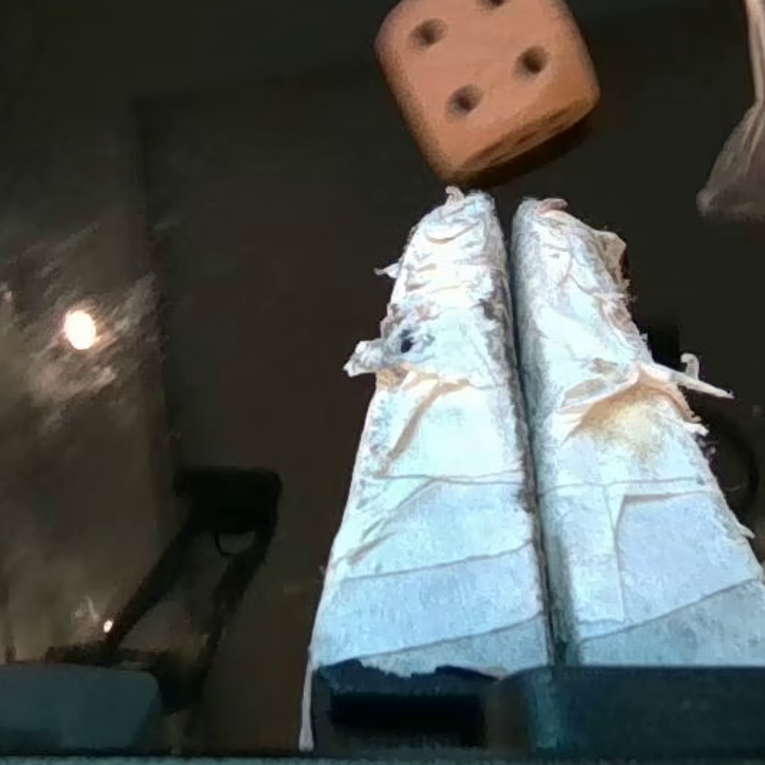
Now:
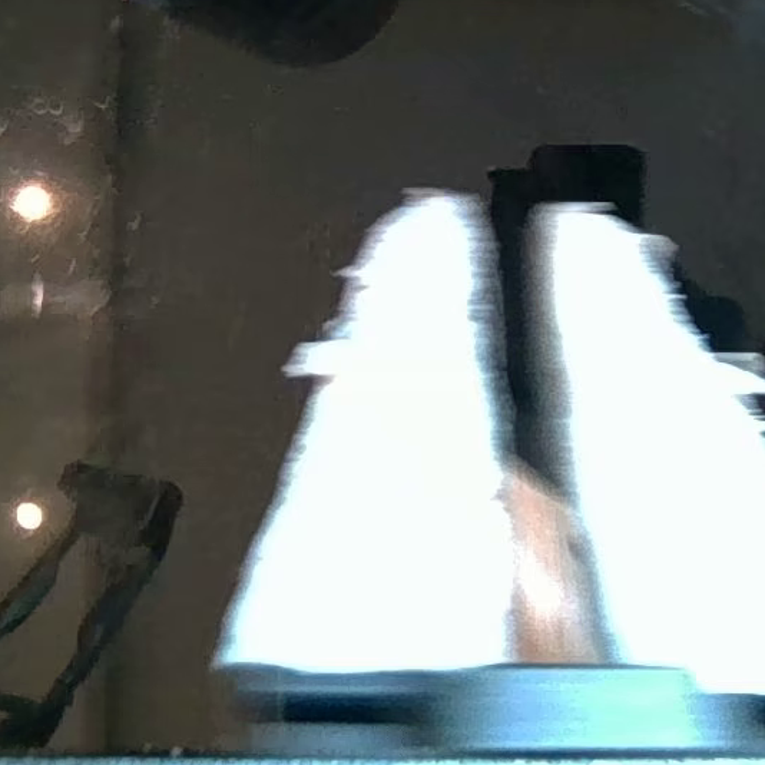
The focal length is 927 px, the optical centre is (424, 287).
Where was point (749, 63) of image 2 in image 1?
out of view
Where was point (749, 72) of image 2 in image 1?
out of view
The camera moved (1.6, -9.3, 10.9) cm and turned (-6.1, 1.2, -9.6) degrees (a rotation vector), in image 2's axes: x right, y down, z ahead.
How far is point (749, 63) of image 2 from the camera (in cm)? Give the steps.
Same point in image 1: out of view, so can't triangulate
Depth: about 18.6 cm
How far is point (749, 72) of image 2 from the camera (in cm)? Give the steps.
Same point in image 1: out of view, so can't triangulate
Depth: about 18.6 cm
